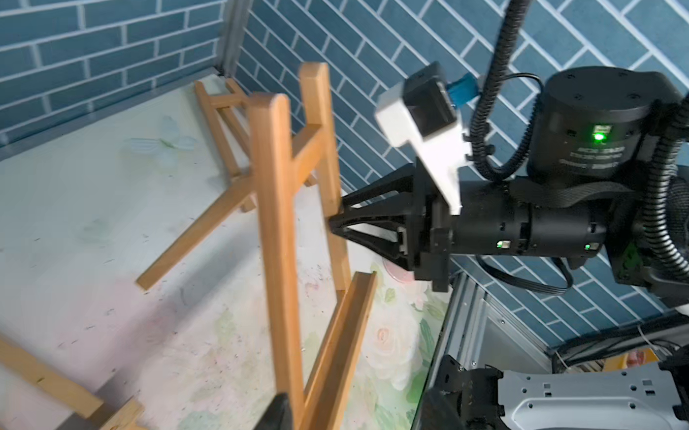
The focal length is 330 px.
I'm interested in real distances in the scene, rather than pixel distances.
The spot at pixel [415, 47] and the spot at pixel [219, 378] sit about 23.2 inches from each other.
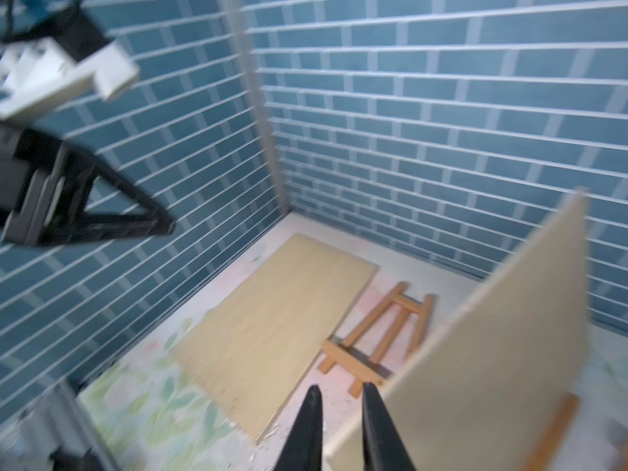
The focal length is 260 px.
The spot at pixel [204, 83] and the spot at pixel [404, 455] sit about 31.4 inches from each other.
